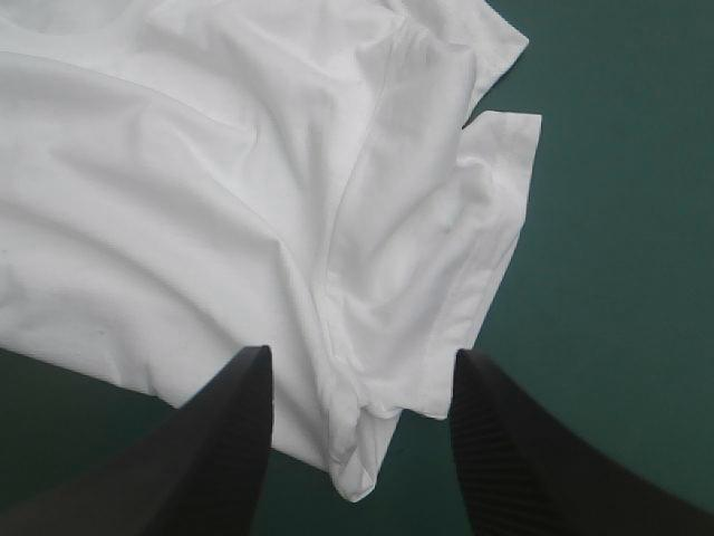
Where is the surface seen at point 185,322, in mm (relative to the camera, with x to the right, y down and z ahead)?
(-102, 48, 334)

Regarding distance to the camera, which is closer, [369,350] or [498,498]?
[498,498]

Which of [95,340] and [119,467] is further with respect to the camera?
[95,340]

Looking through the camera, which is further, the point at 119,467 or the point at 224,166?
the point at 224,166

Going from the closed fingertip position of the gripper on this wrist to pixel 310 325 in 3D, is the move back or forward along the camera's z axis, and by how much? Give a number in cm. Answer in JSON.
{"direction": "forward", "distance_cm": 19.3}

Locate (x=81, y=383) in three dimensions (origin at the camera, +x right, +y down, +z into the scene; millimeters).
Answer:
(-167, 87, 341)

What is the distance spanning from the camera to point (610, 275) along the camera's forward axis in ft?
1.034

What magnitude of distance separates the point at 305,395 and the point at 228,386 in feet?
0.750

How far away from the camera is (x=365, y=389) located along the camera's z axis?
0.309 m

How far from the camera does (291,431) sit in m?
0.319

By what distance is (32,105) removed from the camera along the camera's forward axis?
14.20 inches

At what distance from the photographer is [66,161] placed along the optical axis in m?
0.352

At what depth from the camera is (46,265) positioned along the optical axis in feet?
1.123

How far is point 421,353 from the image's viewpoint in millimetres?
320

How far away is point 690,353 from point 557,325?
0.232 feet

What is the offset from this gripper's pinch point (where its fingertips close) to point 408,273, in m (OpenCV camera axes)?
(0.030, -0.014, 0.198)

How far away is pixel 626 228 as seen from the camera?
317 millimetres

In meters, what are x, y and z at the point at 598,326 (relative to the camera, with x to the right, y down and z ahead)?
(0.137, 0.048, 0.313)

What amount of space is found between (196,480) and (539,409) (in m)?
0.056

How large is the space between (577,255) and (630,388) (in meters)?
0.078

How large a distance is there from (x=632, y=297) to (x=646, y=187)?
6.4 centimetres

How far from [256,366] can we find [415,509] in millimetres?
250

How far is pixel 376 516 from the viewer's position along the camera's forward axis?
1.037 ft

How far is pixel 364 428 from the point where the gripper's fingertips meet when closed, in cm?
20.1

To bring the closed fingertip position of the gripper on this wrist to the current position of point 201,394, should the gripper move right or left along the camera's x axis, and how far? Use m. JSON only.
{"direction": "left", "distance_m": 0.028}
